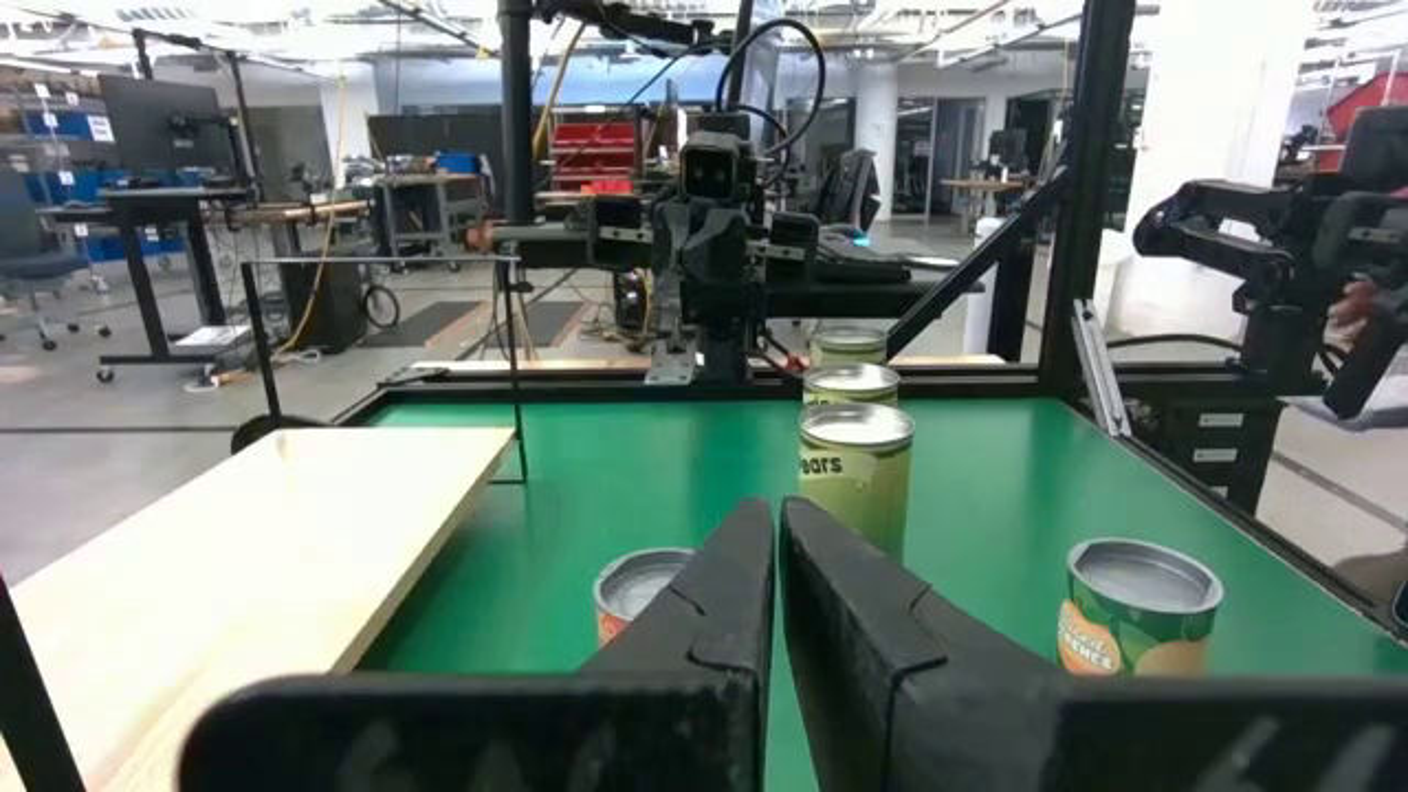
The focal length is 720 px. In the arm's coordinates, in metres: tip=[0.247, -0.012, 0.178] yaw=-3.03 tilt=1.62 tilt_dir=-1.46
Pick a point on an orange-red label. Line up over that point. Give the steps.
Orange-red label: pixel (1087, 645)
Going straight down, the gripper lands: below the image
Error right in the image ≈ 0.165 m
Error up in the image ≈ 0.185 m
Image right, in the arm's axes = (cos(yaw), sin(yaw)) = (cos(-3.03), sin(-3.03)) = (-0.994, -0.111)
Image up, in the arm's axes = (-sin(yaw), cos(yaw)) = (0.111, -0.994)
Move = error right × image right + error up × image up = 0.165 × (-0.994, -0.111) + 0.185 × (0.111, -0.994) = (-0.143, -0.202) m
Target = tip + move = (0.247, -0.012) + (-0.143, -0.202) = (0.104, -0.214) m
Length of the move = √((-0.143)² + (-0.202)²) = 0.247 m
Lined up before the move (within 0.02 m)? 0.247 ≥ 0.02, so no
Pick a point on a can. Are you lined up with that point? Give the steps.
Can: pixel (1140, 603)
Going straight down, the gripper lands: below the image
Error right in the image ≈ 0.176 m
Error up in the image ≈ 0.171 m
Image right, in the arm's axes = (cos(yaw), sin(yaw)) = (cos(-3.03), sin(-3.03)) = (-0.994, -0.111)
Image up, in the arm's axes = (-sin(yaw), cos(yaw)) = (0.111, -0.994)
Move = error right × image right + error up × image up = 0.176 × (-0.994, -0.111) + 0.171 × (0.111, -0.994) = (-0.156, -0.190) m
Target = tip + move = (0.247, -0.012) + (-0.156, -0.190) = (0.091, -0.202) m
Length of the move = √((-0.156)² + (-0.190)²) = 0.246 m
Lined up (within 0.02 m)? 0.246 ≥ 0.02, so no
